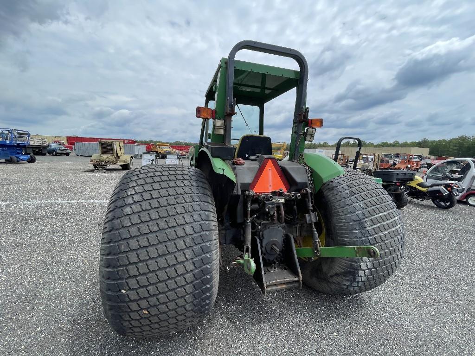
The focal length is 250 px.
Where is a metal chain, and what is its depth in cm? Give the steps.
Location: (308, 175)
Edge pixels: (300, 152), (314, 205)
Span in pixels = sqrt((314 - 300)**2 + (205 - 152)**2) = 55 px
True span ~ 58.9 cm
Distance from the camera = focal length * true span / span in pixels = 250 * 58.9 / 55 = 267.7 cm
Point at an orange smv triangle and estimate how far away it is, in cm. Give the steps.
Location: (269, 178)
Edge pixels: (250, 189), (281, 170)
Span in pixels = sqrt((281 - 250)**2 + (189 - 170)**2) = 36 px
True span ~ 36.4 cm
Distance from the camera = focal length * true span / span in pixels = 250 * 36.4 / 36 = 252.8 cm
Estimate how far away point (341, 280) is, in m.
2.498
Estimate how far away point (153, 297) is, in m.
1.850
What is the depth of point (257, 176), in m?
2.477
